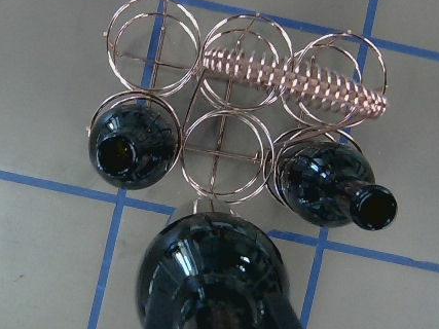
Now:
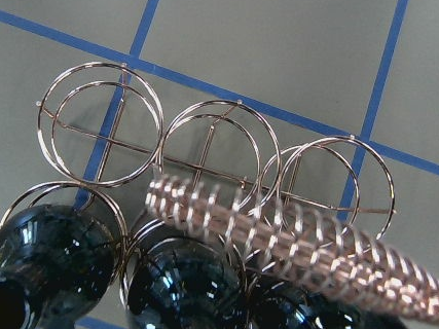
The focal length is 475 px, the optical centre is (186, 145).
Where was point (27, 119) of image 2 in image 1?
[88, 55]
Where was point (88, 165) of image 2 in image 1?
[141, 85]
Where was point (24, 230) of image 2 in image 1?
[109, 124]
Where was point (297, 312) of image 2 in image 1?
[312, 164]
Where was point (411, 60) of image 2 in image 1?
out of view
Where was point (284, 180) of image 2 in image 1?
hidden
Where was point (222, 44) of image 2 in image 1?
out of view
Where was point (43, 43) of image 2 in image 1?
out of view
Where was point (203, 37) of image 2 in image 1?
out of view
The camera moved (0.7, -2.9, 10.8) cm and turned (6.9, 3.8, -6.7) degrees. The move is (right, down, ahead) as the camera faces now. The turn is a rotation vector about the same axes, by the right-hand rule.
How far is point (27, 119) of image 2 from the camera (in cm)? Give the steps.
Same point in image 1: (88, 55)
Lens distortion: small
Without the rotation = (88, 55) rotated by (-6.9, -3.8, 6.7) degrees = (65, 100)
Parallax in x = 65 - 27 = 38 px
Pixels from centre = 65 - 186 = -121 px
Depth = (focal length · move right - pixels from centre · move ahead) / parallax = (475 · 0.7 - (-121) · 10.8) / 38 = (332.5 - (-1306.8)) / 38 = 1639.3 / 38 = 43.1 cm
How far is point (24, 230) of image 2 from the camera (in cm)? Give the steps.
Same point in image 1: (109, 124)
Lens distortion: small
Without the rotation = (109, 124) rotated by (-6.9, -3.8, 6.7) degrees = (76, 170)
Parallax in y = 170 - 230 = -60 px
Pixels from centre = 170 - 145 = 25 px
Depth = (focal length · move down - pixels from centre · move ahead) / parallax = (475 · (-2.9) - 25 · 10.8) / (-60) = (-1377.5 - 270) / (-60) = -1647.5 / (-60) = 27.5 cm
